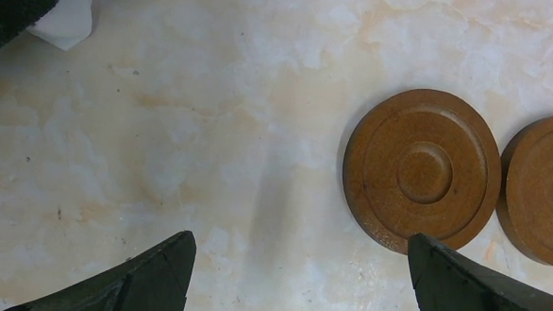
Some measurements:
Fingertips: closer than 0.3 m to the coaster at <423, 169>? yes
